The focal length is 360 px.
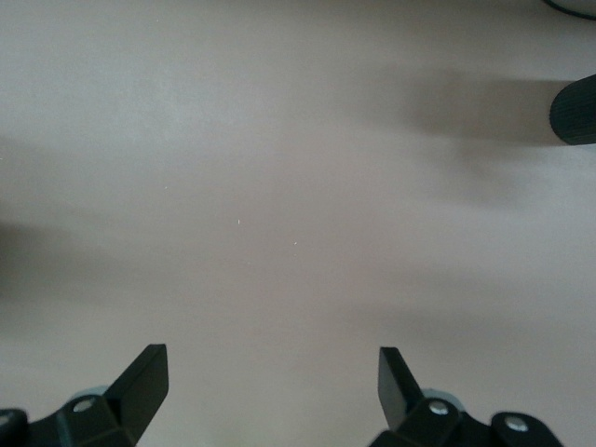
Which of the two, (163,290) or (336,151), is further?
(163,290)

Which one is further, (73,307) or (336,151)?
(73,307)

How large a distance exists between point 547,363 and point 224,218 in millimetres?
592

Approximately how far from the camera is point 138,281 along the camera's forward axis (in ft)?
1.994

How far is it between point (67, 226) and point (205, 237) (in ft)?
0.770

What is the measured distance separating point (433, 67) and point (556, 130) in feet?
0.690

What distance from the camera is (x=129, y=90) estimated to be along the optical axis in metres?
0.564

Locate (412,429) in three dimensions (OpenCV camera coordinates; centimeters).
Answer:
(3.0, 5.5, 9.7)

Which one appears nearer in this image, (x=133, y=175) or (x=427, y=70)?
(x=427, y=70)

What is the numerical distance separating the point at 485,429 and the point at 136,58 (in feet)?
2.084

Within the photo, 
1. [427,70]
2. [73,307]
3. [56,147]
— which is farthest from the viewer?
[73,307]

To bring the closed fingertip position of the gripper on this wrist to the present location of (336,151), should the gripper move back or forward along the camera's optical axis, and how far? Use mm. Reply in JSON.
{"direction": "forward", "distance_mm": 402}

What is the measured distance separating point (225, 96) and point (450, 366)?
22.77 inches

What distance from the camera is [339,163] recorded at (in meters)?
0.569

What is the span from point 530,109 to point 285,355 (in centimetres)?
55.5

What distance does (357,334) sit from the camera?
23.90 inches

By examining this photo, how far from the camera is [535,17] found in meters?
0.529

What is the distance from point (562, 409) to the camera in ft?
2.006

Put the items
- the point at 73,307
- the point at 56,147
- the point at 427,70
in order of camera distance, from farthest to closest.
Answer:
the point at 73,307, the point at 56,147, the point at 427,70

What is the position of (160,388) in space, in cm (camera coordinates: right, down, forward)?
(-5.5, 6.5, 14.2)

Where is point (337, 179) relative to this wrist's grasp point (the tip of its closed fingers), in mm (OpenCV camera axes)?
(70, -132, 408)

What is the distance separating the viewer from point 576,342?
595 mm

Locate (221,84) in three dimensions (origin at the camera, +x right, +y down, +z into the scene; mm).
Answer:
(-123, -219, 558)

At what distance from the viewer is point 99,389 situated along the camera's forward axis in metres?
0.639

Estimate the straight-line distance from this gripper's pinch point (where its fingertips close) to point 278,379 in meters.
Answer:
0.506

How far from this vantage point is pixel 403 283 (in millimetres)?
592

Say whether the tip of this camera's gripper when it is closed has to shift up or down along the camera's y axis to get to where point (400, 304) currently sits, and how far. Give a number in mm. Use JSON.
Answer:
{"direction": "down", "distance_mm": 71}
